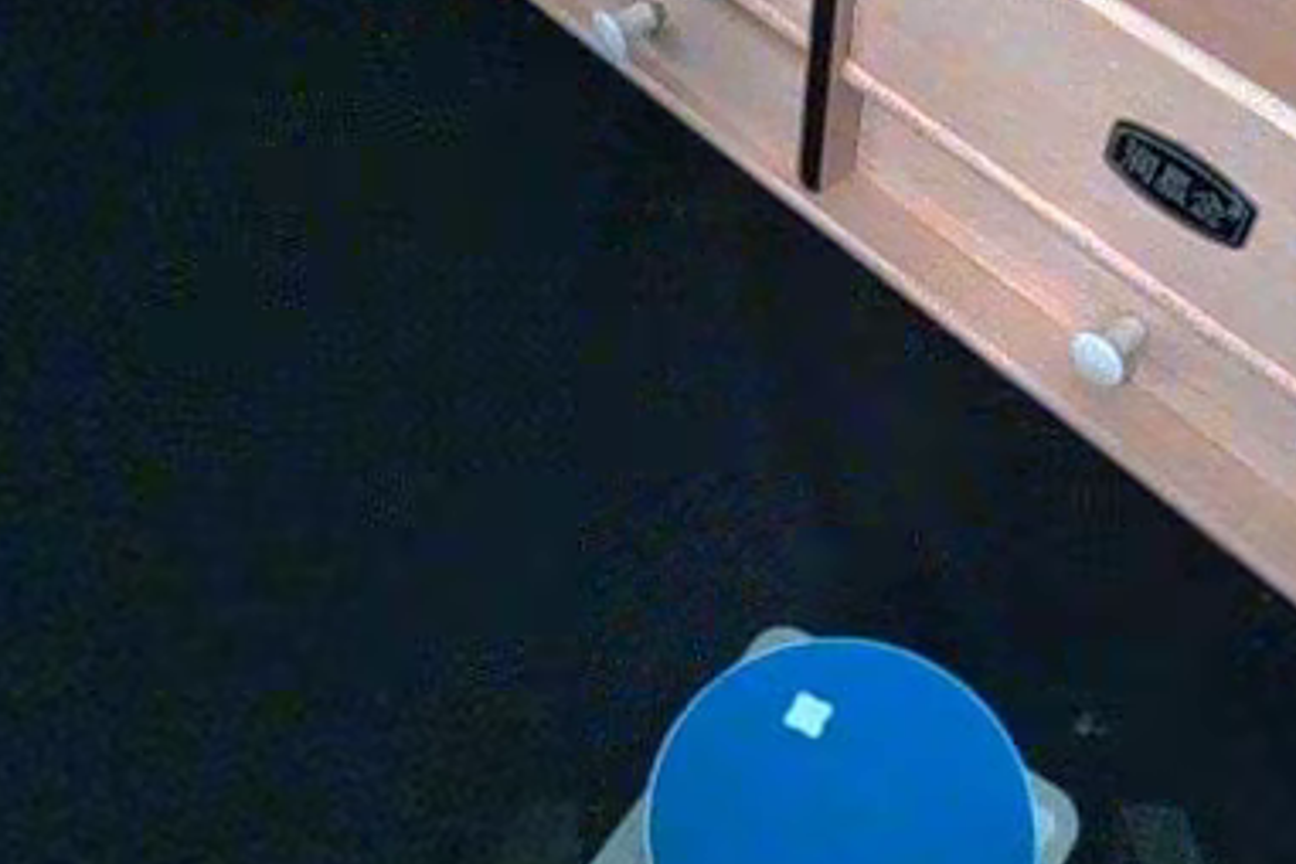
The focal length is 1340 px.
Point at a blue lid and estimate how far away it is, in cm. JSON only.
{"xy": [838, 807], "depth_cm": 18.0}
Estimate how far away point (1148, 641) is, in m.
0.26
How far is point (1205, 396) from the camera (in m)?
0.27
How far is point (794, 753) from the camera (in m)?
0.18
